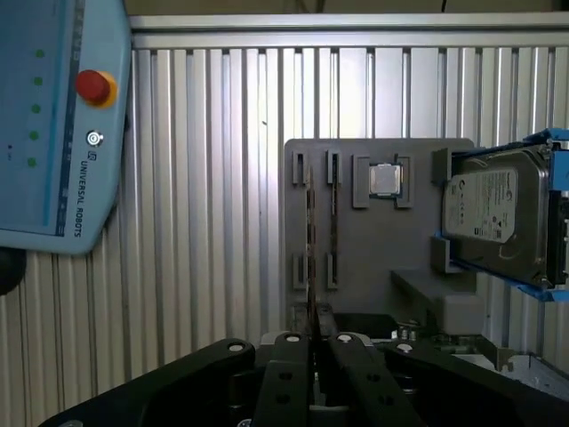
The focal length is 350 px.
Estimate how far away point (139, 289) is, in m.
0.40
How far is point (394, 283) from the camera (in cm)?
38.8
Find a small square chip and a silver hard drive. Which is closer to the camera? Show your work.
Small square chip: at (384, 181), depth ~ 37.4 cm
Silver hard drive: at (498, 214), depth ~ 28.3 cm
Compare the depths: 28.3 < 37.4
Answer: silver hard drive
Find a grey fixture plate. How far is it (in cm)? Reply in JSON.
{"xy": [391, 241], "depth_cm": 38.6}
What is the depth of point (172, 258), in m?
0.40
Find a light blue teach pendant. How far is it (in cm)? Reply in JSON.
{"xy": [53, 116], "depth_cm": 35.8}
